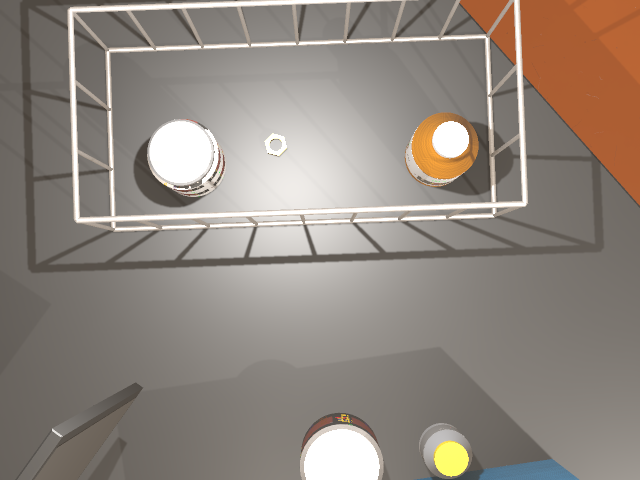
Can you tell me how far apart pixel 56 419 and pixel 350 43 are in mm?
460

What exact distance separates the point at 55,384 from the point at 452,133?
459mm

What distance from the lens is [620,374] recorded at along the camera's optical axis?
1.27m

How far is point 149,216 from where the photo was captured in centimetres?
108.1

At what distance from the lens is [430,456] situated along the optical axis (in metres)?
1.20

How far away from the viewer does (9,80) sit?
1.28 metres

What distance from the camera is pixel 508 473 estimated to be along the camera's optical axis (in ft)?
4.02

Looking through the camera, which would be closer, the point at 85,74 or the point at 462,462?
the point at 462,462

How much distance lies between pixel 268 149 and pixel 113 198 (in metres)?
0.16

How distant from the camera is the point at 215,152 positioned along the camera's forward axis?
46.15 inches

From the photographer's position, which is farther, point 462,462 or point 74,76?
point 462,462

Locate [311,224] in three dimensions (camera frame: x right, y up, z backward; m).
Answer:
(-0.008, 0.015, -1.274)

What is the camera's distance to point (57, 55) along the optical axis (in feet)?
4.21

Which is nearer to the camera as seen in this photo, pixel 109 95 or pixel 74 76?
pixel 74 76

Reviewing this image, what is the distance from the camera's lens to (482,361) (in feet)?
4.18

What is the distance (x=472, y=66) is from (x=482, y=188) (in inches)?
4.68

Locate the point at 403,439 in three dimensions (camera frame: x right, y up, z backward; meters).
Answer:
(0.080, -0.192, -1.272)
